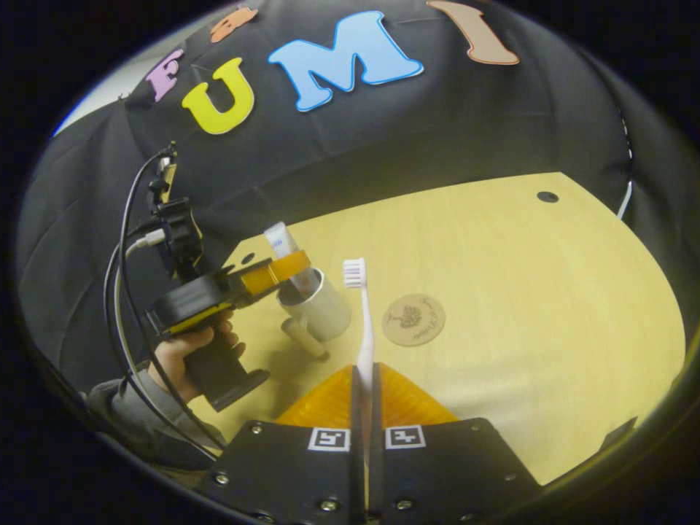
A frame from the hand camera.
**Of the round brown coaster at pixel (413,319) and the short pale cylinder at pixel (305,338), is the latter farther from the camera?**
no

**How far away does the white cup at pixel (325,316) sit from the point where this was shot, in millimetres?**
I'd estimate 266 millimetres.

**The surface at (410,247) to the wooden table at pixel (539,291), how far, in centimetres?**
About 22.6 centimetres.

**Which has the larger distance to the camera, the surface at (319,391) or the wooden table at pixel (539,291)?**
The wooden table at pixel (539,291) is the more distant one.

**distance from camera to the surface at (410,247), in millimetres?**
Around 391 millimetres.

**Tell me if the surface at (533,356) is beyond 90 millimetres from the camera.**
yes

